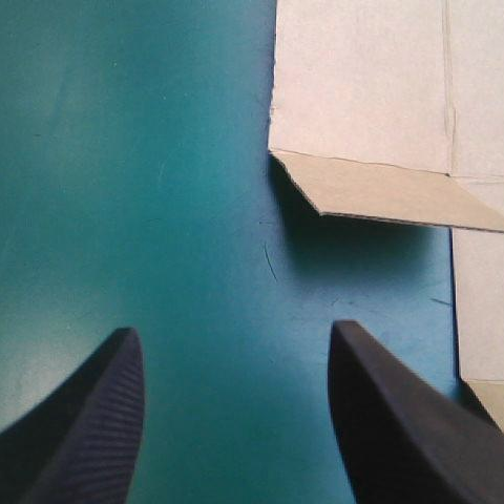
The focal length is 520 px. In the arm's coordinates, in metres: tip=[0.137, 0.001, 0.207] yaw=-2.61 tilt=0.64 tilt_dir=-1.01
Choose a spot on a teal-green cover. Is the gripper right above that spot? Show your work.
Teal-green cover: pixel (87, 159)
Where the gripper would land: (241, 367)
Offset right in the image ≈ -0.084 m
Offset up in the image ≈ 0.118 m
Image right, in the arm's axes = (cos(yaw), sin(yaw)) = (cos(-2.61), sin(-2.61)) = (-0.862, -0.507)
Image up, in the arm's axes = (-sin(yaw), cos(yaw)) = (0.507, -0.862)
Move = offset right × image right + offset up × image up = -0.084 × (-0.862, -0.507) + 0.118 × (0.507, -0.862) = (0.132, -0.059) m
Goal = tip + move = (0.137, 0.001) + (0.132, -0.059) = (0.269, -0.058) m
Distance to move = √(0.132² + (-0.059)²) = 0.145 m
Lined up (within 0.02 m)? 0.145 ≥ 0.02, so no
